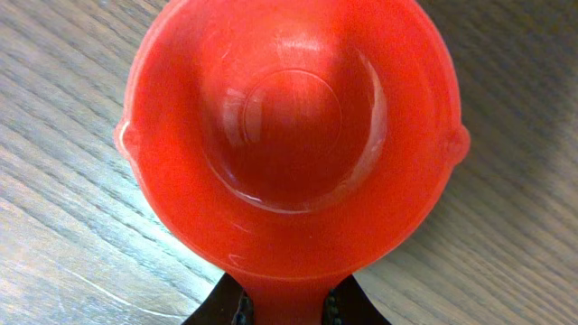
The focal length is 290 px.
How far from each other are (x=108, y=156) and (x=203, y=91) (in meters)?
0.034

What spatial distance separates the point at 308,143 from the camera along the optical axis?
84mm

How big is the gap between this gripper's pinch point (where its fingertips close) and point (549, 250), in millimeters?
86

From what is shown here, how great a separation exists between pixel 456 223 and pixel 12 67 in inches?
5.31

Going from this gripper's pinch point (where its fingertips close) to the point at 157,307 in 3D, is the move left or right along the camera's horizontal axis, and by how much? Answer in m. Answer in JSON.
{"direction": "left", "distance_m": 0.045}

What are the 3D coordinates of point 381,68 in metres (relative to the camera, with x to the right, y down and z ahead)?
(0.024, -0.025, 0.077)

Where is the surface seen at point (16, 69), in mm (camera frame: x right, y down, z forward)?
(-73, -25, 77)

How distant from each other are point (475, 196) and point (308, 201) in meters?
0.052

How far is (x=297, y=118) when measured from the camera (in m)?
0.082

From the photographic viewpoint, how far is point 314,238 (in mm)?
81

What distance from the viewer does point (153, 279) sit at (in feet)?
0.314

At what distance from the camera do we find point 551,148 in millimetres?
86

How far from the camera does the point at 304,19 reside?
74 millimetres

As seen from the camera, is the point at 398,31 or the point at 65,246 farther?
the point at 65,246

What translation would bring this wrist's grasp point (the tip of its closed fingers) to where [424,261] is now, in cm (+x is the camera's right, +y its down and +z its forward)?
(4.5, -0.2, 0.0)

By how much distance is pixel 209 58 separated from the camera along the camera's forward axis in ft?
0.254

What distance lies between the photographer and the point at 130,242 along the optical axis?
0.302 feet

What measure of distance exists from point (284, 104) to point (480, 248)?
3.10 inches

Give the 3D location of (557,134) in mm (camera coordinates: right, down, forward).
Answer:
(78, -9, 85)

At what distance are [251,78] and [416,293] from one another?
0.289 ft

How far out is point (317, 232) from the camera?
8.3cm

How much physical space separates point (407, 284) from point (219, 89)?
0.087 metres
